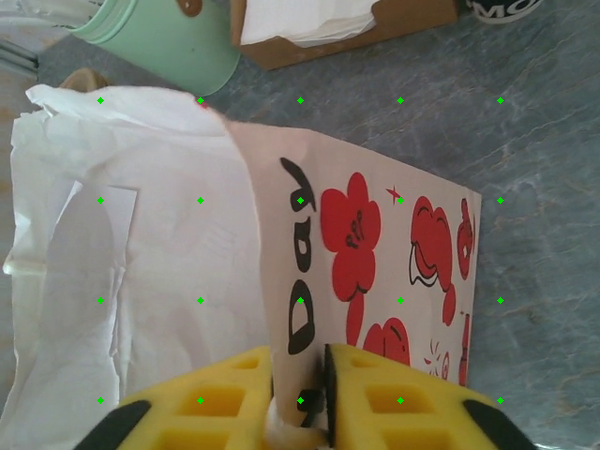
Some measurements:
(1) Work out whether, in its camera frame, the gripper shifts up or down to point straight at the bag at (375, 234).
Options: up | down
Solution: up
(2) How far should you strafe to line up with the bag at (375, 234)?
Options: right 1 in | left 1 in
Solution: right 1 in
